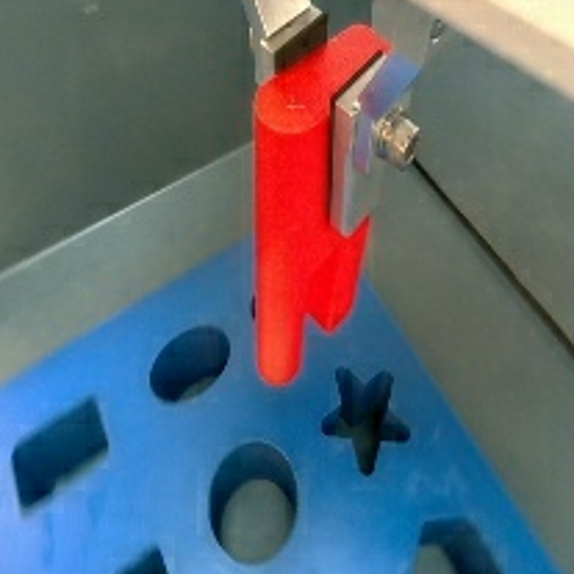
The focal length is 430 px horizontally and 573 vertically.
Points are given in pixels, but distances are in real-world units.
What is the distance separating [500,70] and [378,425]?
9.03 inches

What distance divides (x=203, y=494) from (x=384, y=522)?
0.088 metres

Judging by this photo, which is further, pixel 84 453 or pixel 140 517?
pixel 84 453

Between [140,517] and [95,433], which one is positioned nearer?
[140,517]

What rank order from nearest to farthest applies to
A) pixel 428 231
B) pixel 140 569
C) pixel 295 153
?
pixel 295 153, pixel 140 569, pixel 428 231

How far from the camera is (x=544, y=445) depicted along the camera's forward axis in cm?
27.5

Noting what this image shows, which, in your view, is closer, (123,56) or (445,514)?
(445,514)

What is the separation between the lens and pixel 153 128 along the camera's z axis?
1.129 ft

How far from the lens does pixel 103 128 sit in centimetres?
32.5

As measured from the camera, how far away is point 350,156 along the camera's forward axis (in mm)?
120

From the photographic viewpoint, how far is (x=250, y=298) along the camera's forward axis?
26.4cm

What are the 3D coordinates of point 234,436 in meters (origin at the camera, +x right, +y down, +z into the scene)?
(-0.027, 0.058, 0.226)

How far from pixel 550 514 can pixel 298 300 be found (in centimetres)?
21.0

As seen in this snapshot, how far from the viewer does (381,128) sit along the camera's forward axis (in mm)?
110

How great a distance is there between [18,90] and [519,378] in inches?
14.55

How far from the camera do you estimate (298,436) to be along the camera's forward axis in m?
0.226

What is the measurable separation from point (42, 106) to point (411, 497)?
0.981 ft

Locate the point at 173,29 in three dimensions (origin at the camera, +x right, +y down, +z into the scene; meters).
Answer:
(-0.084, -0.144, 0.319)

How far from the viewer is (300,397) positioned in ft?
0.772

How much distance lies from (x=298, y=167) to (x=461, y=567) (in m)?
0.198

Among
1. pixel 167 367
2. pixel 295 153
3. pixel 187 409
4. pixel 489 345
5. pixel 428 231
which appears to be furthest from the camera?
pixel 428 231

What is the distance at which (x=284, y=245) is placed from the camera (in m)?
0.137

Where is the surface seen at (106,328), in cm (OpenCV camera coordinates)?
(-10.4, 1.8, 25.2)
